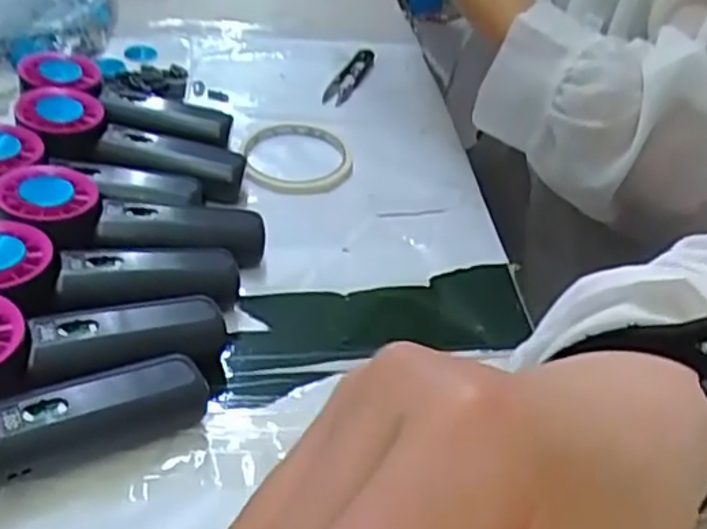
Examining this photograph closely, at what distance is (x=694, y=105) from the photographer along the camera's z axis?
1.505ft

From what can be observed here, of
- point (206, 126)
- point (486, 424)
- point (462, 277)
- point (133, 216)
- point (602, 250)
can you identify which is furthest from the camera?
point (602, 250)

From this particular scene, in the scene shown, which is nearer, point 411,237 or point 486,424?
point 486,424

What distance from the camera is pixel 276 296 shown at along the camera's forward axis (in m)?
0.465

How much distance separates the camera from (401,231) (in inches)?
20.78

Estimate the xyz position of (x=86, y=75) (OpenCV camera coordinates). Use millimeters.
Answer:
(-195, -138, 549)

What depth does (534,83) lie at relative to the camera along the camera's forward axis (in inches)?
19.44

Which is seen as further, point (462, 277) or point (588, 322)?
point (462, 277)

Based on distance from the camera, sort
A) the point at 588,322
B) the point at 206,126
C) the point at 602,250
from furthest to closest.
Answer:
the point at 602,250 > the point at 206,126 > the point at 588,322

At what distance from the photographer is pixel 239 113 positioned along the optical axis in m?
0.635

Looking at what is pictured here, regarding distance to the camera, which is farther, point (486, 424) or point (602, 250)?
point (602, 250)

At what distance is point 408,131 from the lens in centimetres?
63.1

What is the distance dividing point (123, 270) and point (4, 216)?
2.82 inches

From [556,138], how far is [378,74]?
0.244 meters

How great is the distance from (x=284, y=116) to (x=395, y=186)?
130mm

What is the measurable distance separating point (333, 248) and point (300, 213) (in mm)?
44

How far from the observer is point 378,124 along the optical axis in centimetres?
63.2

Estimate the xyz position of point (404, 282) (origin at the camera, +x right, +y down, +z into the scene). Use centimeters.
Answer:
(3.2, 1.2, 48.7)

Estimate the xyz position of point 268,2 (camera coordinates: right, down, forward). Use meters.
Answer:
(-0.113, -0.347, 1.002)

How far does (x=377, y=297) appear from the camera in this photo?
1.580 feet

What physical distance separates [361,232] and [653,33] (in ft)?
0.726

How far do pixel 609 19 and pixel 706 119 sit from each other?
0.110 m

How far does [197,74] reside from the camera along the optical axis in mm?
670
